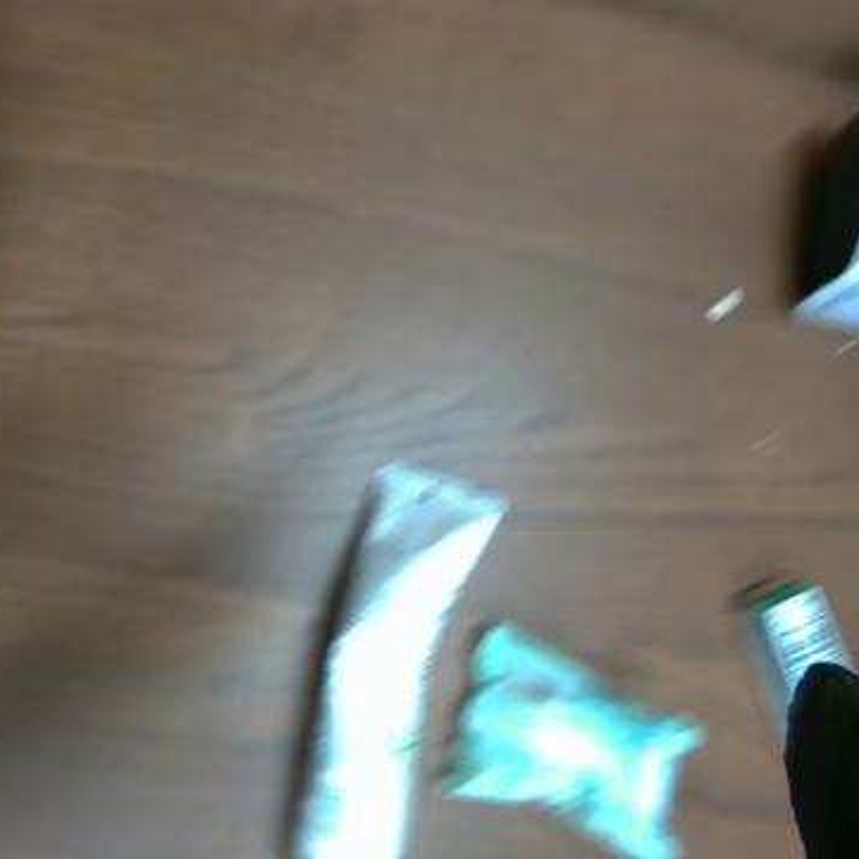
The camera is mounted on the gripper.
1. To avoid a collision with the teal packet, should the gripper sidestep left or right?
1) right
2) left
2
2. Is 40 cm forward too far, in the sense that the gripper's fingertips would go past the teal packet?
1) No
2) Yes
2
3. Should the gripper move up or down in the image if it needs to get closer to the teal packet?
1) up
2) down
2
